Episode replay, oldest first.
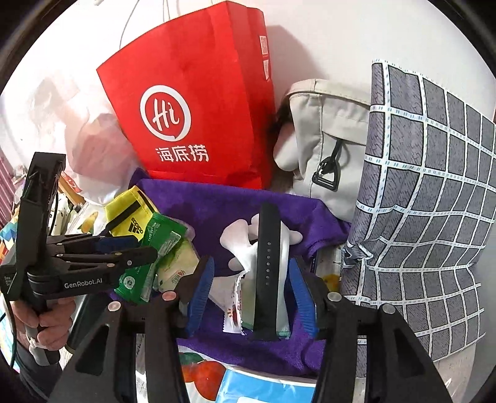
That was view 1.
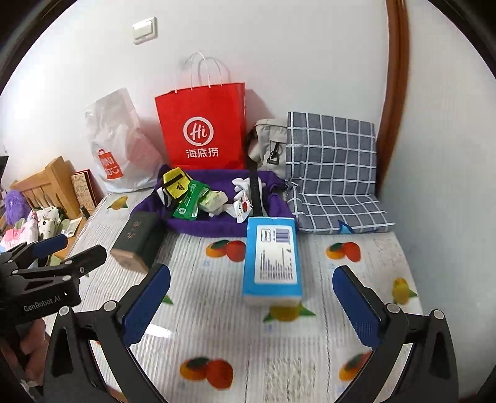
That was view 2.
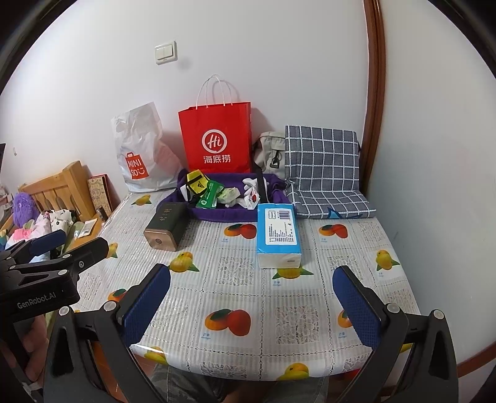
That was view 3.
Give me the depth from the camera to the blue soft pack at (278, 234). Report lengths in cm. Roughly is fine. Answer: 40
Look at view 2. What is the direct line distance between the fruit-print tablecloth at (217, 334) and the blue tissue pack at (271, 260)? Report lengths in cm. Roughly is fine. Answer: 15
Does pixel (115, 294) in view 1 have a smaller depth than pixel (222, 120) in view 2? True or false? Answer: true
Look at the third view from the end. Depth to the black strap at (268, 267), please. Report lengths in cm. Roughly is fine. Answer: 16
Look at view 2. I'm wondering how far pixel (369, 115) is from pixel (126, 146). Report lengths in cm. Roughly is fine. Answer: 76
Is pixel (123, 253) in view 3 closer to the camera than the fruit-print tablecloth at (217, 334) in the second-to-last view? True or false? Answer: false
